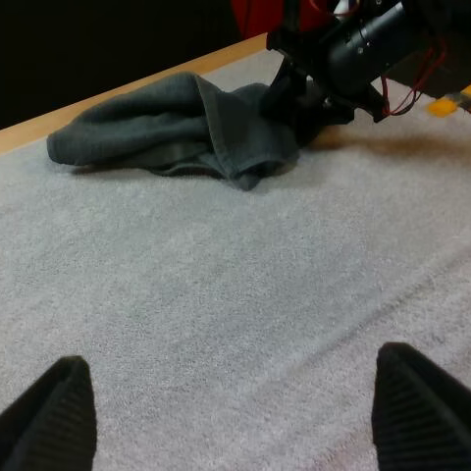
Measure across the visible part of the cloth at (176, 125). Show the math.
Real span ≈ 23.3 cm
Opposite edges: (85, 112), (295, 142)
Span in the image = √((295 - 85)² + (142 - 112)²) = 212 px
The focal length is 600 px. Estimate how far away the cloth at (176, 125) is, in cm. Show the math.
Depth = focal length × real span / span in the image = 600 × 23.3 / 212 = 65.9 cm
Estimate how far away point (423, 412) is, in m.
0.09
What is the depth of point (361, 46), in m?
0.54
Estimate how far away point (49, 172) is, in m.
0.66
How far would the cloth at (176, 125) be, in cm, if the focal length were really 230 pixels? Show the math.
Depth = focal length × real span / span in the image = 230 × 23.3 / 212 = 25.3 cm
